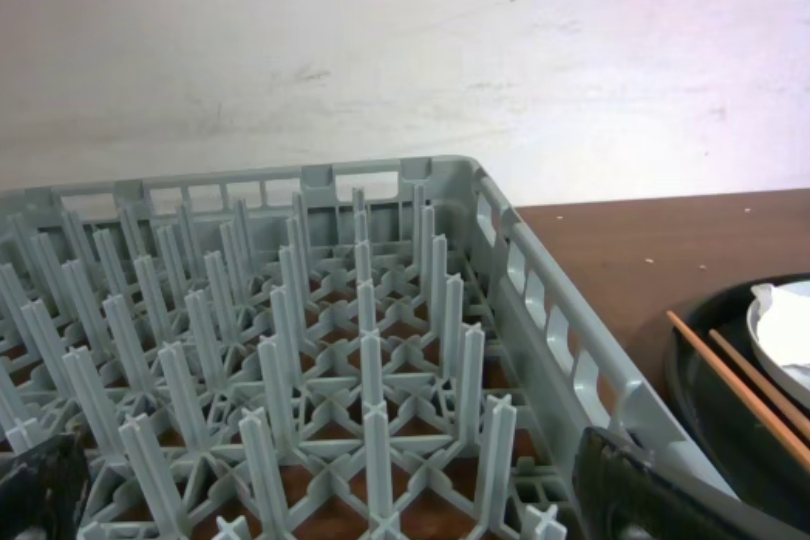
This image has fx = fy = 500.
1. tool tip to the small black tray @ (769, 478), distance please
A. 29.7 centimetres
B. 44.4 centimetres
A
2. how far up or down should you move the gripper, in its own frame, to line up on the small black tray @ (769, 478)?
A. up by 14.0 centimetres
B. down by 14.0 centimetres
B
